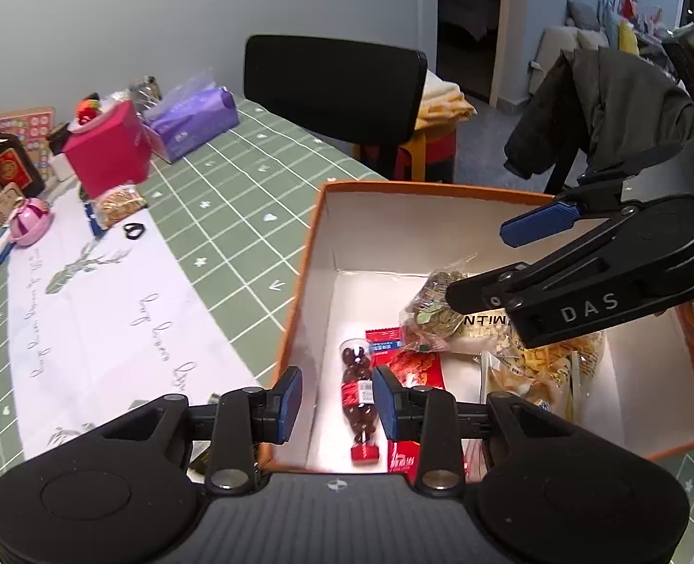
The depth at the spot at pixel [607, 276] is 8.8 centimetres.
The depth at the spot at pixel [301, 201] is 43.5 centimetres.
The depth at the spot at pixel [443, 13] is 251.5 centimetres.
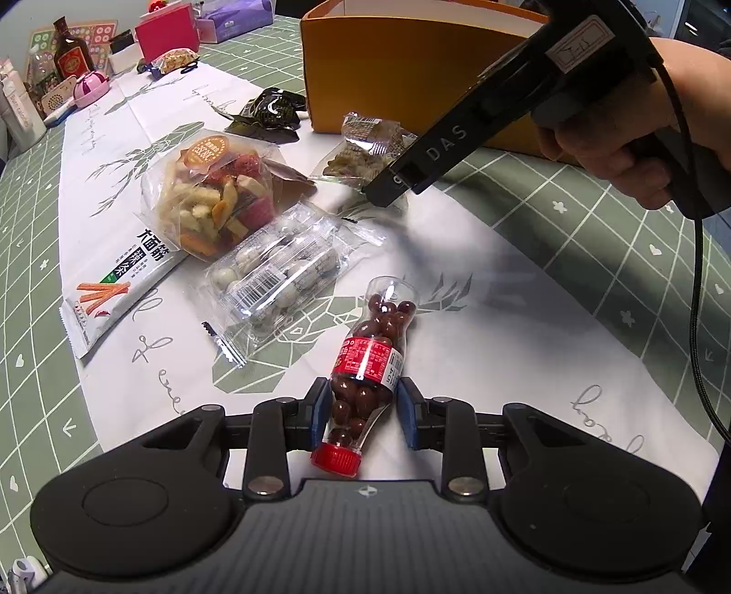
The depth at the spot at pixel [643, 255] is 21.5 centimetres.
The depth at the spot at pixel [147, 101] is 37.3 centimetres.
The depth at the spot at pixel [97, 239] is 22.9 centimetres.
